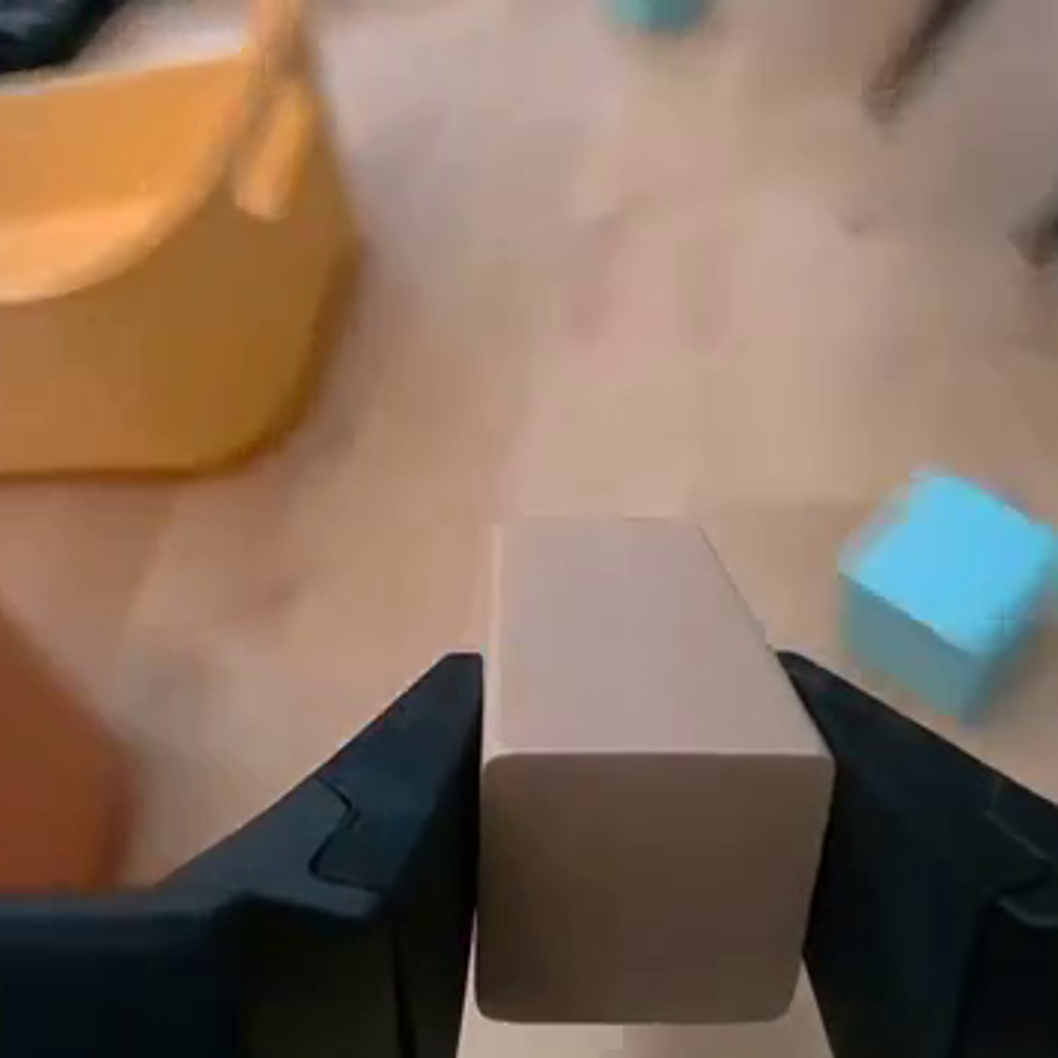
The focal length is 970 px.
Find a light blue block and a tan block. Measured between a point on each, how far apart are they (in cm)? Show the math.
Light blue block: pixel (961, 570), depth ~ 17.1 cm
Tan block: pixel (657, 761), depth ~ 7.8 cm
Offset across the image ~ 6.7 cm
Depth offset = 17.1 - 7.8 = 9.3 cm
Total distance = sqrt(offset across the image**2 + depth offset**2) = sqrt(6.7**2 + 9.3**2) = 11.5 cm
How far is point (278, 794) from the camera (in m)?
0.210
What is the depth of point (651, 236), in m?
0.281
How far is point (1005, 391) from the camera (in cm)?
22.4
